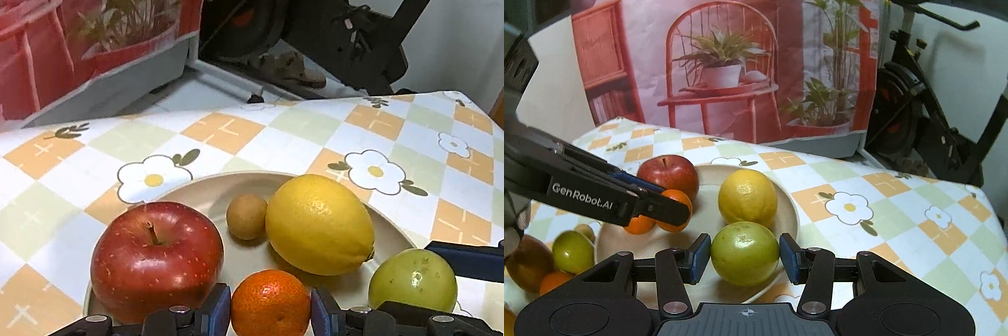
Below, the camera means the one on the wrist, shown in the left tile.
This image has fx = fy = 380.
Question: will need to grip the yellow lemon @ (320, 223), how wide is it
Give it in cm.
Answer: around 6cm

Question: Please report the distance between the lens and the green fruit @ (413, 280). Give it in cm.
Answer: around 17cm

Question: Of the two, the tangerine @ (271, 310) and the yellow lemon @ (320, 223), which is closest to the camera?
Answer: the tangerine

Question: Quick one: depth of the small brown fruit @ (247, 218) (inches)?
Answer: around 9in

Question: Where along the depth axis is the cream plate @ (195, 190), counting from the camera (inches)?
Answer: around 9in

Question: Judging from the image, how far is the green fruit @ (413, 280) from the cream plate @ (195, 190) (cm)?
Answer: around 14cm

